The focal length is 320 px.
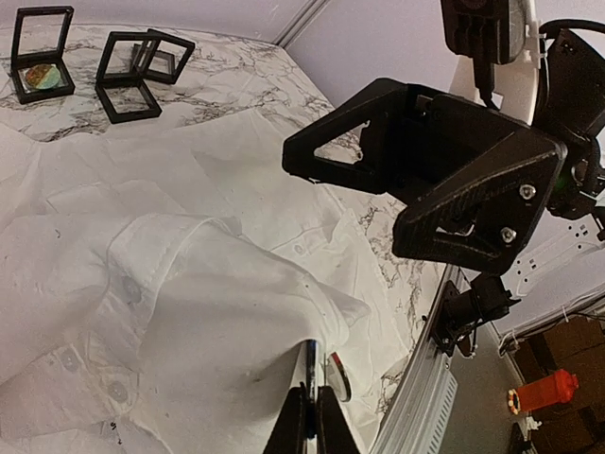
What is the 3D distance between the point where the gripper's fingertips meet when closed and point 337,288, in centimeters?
31.7

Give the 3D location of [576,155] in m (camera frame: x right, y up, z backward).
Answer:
(0.198, 0.058, -0.174)

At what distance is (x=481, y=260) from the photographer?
0.117 meters

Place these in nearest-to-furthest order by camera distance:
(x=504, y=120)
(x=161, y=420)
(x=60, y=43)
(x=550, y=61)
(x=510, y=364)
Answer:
(x=504, y=120), (x=550, y=61), (x=161, y=420), (x=60, y=43), (x=510, y=364)

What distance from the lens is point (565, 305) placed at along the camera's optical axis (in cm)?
61.6

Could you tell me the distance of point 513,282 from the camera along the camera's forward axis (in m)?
0.458

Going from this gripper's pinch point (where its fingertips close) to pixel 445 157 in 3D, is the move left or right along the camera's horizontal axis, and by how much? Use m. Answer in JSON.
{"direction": "right", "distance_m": 0.070}

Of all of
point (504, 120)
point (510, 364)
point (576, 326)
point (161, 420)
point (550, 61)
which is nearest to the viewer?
point (504, 120)

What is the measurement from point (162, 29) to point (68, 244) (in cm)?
45.9

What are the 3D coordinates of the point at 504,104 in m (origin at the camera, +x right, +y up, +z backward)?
(0.100, 0.066, -0.133)

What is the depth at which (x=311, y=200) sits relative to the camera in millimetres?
473

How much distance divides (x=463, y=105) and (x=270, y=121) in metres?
0.430

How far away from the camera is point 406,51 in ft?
2.090

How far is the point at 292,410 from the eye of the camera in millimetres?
76

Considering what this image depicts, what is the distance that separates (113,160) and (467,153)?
31.8 cm

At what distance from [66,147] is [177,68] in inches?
8.13

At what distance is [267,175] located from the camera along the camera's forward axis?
1.433 feet

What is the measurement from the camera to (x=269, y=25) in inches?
26.55

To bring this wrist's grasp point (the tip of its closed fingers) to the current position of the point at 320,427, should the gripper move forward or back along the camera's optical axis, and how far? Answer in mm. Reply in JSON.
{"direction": "back", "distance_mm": 25}

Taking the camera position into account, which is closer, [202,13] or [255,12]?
[202,13]

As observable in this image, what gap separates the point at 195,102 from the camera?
16.33 inches

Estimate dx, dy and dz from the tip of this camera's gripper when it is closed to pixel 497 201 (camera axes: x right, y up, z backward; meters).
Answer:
(0.077, 0.066, -0.023)

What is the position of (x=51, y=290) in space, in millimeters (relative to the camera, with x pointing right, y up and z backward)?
(-185, -41, -176)

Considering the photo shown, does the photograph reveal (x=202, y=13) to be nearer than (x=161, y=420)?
No

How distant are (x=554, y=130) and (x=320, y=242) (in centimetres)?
32.3

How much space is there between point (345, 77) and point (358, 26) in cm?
13.7

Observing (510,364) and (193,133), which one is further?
(510,364)
